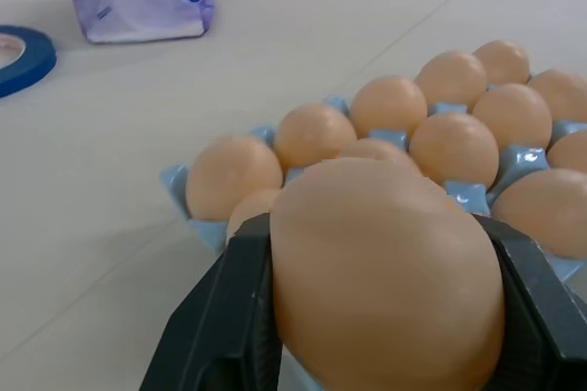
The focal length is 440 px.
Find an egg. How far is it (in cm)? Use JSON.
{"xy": [388, 289], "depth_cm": 6.6}
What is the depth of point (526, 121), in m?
0.20
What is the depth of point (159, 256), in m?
0.19
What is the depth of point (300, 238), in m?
0.07
